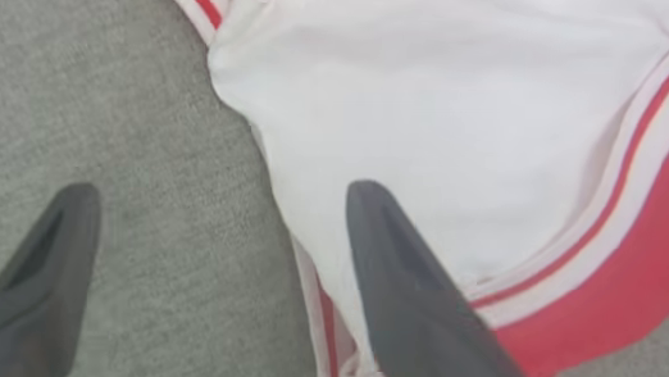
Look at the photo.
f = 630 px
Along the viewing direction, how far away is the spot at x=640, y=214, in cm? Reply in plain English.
Along the camera's viewing axis, the spot at x=640, y=214 is 19.0 cm out.
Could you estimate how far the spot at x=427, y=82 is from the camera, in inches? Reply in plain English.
The distance from the camera to the spot at x=427, y=82 is 7.1 in.
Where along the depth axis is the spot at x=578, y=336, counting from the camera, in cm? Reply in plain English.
The spot at x=578, y=336 appears at a camera distance of 18.6 cm.
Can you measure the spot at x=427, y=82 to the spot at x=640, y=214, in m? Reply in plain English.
The spot at x=427, y=82 and the spot at x=640, y=214 sit about 0.072 m from each other.
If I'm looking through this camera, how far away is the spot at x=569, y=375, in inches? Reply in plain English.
The spot at x=569, y=375 has a depth from the camera of 8.0 in.
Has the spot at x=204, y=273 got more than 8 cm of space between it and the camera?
Yep
